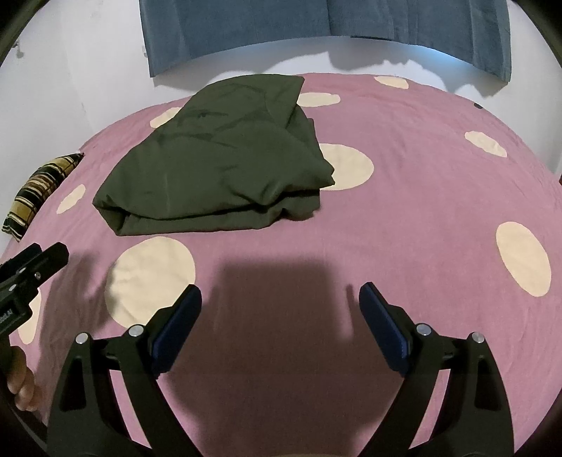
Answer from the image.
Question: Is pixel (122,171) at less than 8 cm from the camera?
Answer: No.

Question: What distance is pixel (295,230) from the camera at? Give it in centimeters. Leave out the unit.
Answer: 18.2

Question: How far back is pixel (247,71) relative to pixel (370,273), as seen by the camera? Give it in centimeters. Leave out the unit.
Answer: 46.6

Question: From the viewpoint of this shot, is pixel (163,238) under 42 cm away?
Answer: Yes.

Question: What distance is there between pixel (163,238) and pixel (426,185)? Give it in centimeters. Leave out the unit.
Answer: 28.8

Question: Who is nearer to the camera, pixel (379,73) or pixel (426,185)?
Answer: pixel (426,185)

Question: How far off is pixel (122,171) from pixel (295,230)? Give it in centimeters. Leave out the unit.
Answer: 19.9

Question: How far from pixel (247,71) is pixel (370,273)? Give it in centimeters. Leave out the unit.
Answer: 77.4

